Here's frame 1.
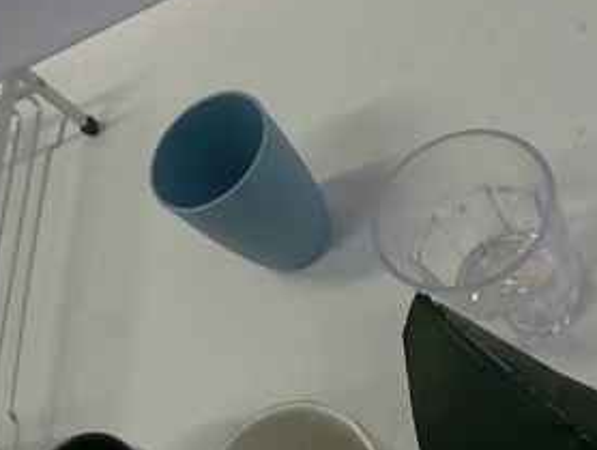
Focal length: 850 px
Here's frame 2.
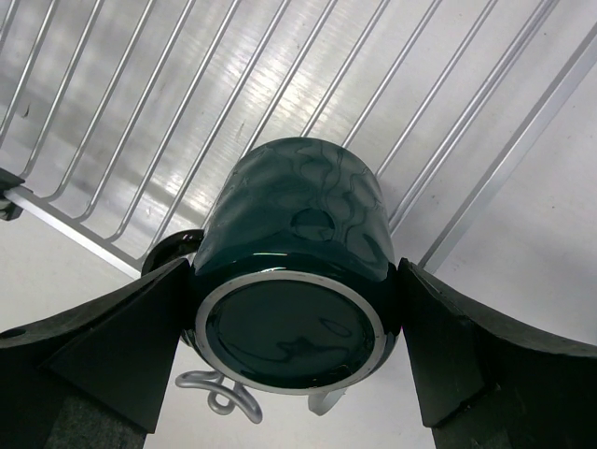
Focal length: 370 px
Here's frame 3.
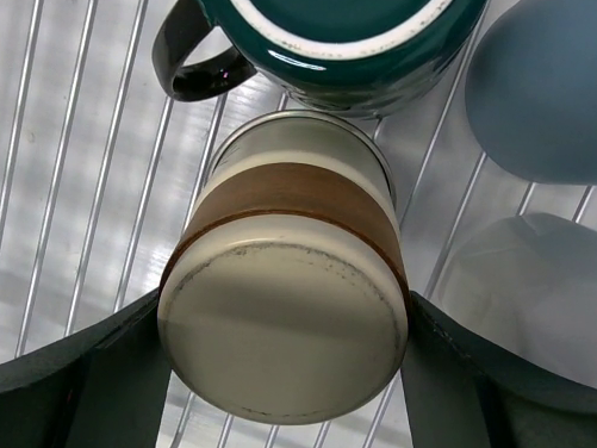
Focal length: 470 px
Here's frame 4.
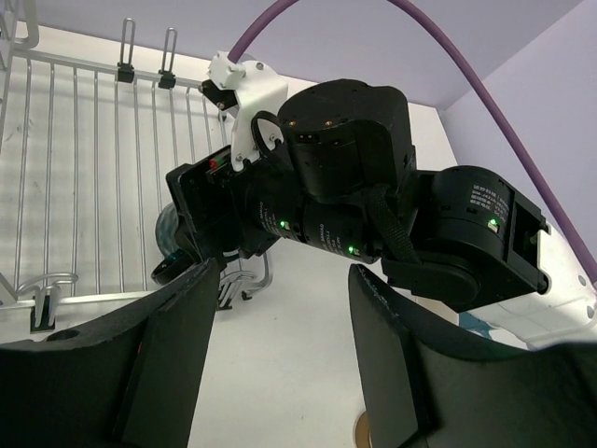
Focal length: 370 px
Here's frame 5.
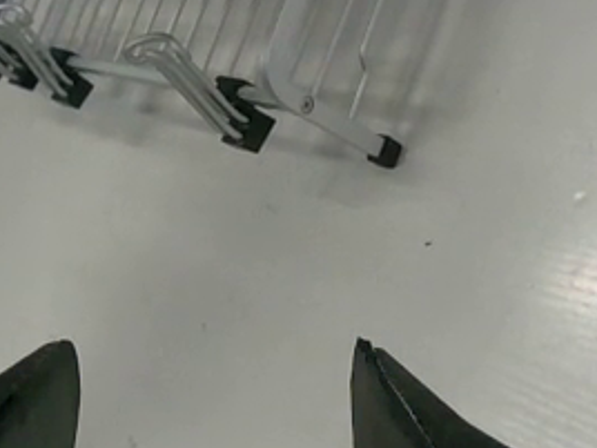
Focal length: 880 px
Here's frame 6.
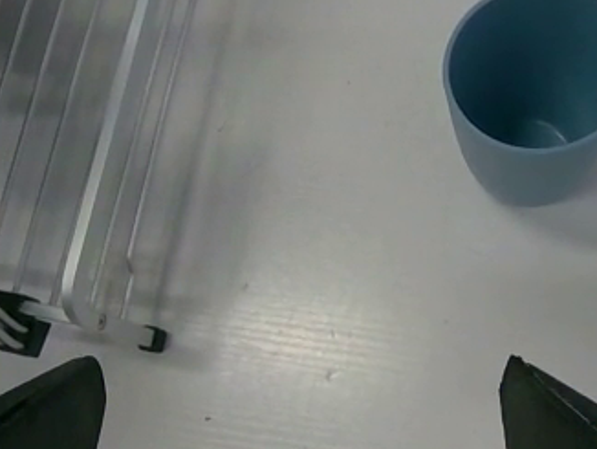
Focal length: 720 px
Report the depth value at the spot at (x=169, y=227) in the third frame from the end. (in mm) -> About 412 millimeters from the camera.
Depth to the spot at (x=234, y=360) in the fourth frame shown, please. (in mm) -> I'd estimate 470 millimeters.
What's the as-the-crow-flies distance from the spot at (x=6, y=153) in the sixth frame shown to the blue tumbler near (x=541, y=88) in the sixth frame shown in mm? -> Around 332 millimeters.
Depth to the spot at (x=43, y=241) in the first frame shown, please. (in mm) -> About 663 millimeters from the camera.
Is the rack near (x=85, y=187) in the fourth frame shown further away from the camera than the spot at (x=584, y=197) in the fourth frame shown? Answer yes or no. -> no
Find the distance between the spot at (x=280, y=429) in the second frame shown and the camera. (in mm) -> Estimated at 306 millimeters.
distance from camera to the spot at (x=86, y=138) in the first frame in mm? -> Estimated at 700 millimeters.
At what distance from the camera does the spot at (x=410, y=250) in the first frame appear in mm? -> Roughly 426 millimeters.
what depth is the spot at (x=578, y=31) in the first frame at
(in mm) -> 516 millimeters from the camera.
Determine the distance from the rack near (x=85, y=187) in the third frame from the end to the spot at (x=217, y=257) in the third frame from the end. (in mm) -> Best guess: 267 millimeters.
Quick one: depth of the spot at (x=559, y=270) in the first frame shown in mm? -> 399 millimeters or so.
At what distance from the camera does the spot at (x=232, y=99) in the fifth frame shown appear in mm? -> Close to 426 millimeters.
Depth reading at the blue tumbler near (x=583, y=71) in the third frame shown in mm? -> Somewhere near 108 millimeters.
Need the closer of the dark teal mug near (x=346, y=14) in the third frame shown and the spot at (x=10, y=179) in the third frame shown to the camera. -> The dark teal mug near (x=346, y=14) in the third frame shown is closer to the camera.
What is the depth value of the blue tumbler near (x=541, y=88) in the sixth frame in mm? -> Somewhere near 366 millimeters.
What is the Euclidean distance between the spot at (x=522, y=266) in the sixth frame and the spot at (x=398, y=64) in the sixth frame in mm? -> Roughly 139 millimeters in a straight line.
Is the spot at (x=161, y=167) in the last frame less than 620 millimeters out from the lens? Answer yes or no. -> yes
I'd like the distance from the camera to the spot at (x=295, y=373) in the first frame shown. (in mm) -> It's 496 millimeters away.
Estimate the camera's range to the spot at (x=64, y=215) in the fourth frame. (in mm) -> Roughly 438 millimeters.
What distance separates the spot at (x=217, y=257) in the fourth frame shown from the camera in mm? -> Estimated at 307 millimeters.
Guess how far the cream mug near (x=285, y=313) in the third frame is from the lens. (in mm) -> Approximately 110 millimeters.
